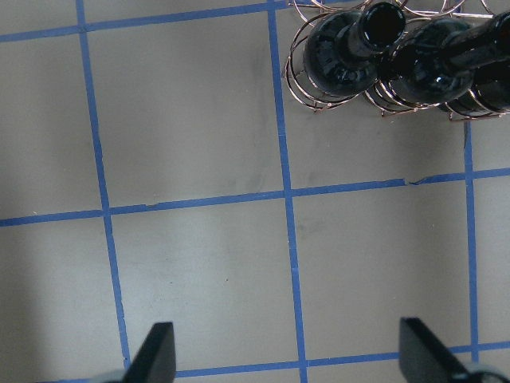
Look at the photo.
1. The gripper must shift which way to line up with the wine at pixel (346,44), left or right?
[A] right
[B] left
A
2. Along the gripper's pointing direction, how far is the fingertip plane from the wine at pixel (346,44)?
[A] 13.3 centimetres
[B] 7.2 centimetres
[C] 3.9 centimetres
A
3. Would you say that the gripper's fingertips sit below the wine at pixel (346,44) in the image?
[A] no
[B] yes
B
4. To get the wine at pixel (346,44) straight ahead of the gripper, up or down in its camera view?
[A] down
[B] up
B
